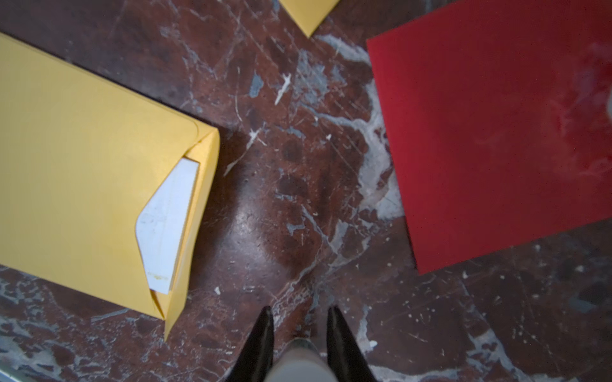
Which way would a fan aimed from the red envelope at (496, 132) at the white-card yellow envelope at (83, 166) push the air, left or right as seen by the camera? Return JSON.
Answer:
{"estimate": "left"}
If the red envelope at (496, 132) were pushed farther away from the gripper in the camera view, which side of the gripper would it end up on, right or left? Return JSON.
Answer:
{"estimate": "right"}
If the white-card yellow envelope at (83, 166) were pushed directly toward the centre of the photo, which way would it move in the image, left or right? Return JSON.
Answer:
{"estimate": "right"}
